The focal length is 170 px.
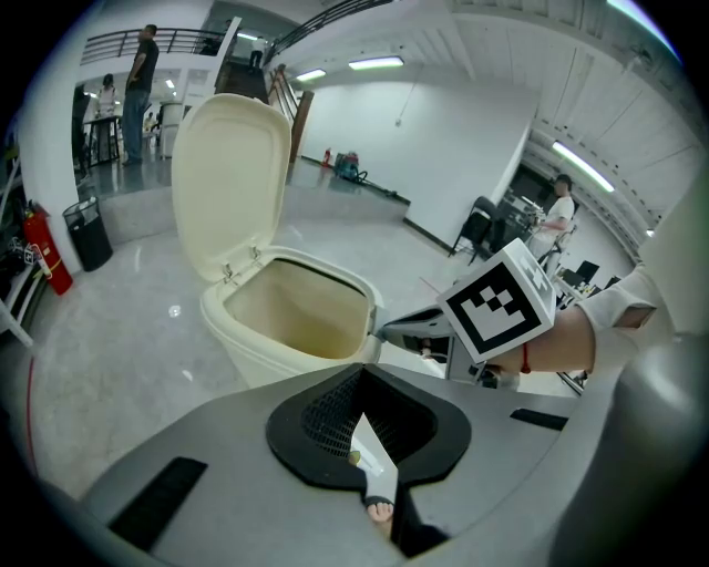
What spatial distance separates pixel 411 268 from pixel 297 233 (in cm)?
97.3

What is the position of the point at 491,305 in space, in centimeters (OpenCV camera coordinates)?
(9.5, 1.6, 10.1)

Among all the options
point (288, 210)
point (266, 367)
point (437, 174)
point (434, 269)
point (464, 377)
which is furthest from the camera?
point (437, 174)

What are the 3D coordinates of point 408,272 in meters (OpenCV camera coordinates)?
(0.398, -0.077, 1.316)

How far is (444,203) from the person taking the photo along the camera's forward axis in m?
2.197

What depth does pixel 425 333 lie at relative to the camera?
0.163 m

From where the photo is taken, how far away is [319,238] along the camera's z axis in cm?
122.9

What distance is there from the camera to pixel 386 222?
2287mm

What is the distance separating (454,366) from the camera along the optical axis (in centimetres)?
13.3

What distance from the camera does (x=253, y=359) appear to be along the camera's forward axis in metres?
0.169

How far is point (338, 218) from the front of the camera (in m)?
1.702

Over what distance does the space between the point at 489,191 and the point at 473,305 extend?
2.679 metres

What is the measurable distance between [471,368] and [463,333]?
0.126 ft

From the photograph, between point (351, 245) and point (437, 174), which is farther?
point (437, 174)

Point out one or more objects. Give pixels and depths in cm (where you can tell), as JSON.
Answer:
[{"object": "lid", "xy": [228, 177]}, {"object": "bin", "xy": [249, 333], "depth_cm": 17.0}]

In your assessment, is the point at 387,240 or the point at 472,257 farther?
the point at 472,257

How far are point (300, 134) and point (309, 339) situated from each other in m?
3.254

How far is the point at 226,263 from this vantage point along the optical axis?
0.719 ft
